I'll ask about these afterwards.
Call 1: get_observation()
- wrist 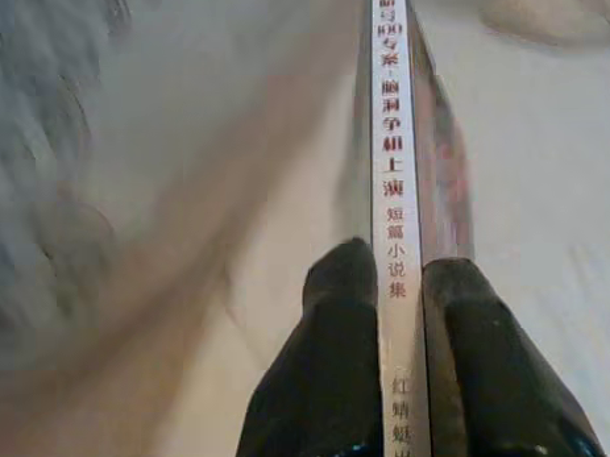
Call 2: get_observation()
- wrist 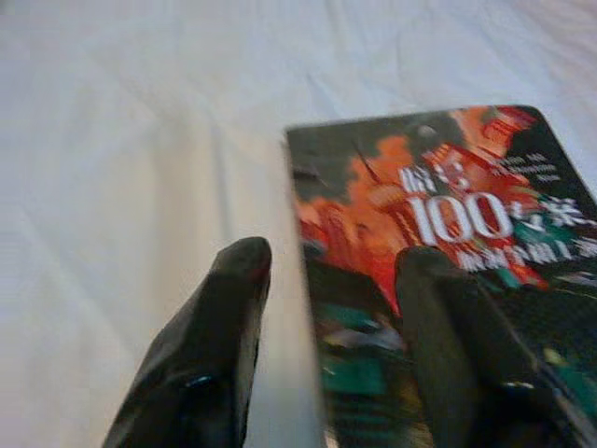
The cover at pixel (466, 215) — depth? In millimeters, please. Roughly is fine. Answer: Roughly 181 mm
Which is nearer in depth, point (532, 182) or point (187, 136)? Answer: Point (532, 182)
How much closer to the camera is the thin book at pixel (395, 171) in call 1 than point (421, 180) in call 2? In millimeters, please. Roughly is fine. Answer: 83 mm
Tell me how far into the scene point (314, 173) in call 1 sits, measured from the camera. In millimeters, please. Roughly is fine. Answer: Roughly 510 mm
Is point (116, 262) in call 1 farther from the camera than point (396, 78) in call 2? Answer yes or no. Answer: Yes
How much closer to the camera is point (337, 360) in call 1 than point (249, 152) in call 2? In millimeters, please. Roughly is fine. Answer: 151 mm
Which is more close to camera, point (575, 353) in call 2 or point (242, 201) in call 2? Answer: Point (575, 353) in call 2
